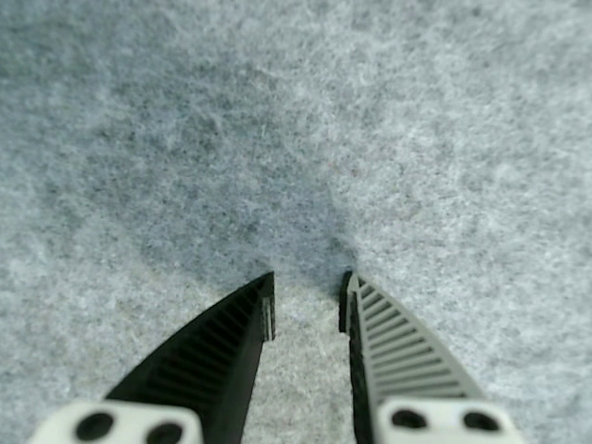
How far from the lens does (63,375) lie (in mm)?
135

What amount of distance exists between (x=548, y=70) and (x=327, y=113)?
2.07 inches

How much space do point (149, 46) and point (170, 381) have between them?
0.075 metres

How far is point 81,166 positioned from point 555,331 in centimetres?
14.2

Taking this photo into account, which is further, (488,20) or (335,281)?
(335,281)

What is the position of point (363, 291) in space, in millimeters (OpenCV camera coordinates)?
(18, 18, 112)

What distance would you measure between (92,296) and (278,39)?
0.088 m

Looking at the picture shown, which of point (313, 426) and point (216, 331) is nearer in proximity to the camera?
point (216, 331)

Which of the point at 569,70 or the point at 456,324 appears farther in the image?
the point at 456,324

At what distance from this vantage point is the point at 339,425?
0.463 ft

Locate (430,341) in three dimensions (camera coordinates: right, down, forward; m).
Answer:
(0.030, 0.026, 0.094)

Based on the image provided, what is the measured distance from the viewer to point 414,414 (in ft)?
0.242

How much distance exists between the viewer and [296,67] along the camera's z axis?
101mm

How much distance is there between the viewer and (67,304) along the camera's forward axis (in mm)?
126

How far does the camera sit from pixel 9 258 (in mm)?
120

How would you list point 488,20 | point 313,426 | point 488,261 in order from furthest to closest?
point 313,426, point 488,261, point 488,20

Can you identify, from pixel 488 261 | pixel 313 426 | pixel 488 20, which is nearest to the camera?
pixel 488 20

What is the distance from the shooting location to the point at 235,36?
98mm

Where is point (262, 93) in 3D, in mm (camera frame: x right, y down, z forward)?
(-8, -31, 103)

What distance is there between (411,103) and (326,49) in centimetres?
2.4

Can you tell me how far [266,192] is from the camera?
4.41 inches

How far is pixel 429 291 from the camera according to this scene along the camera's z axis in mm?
122
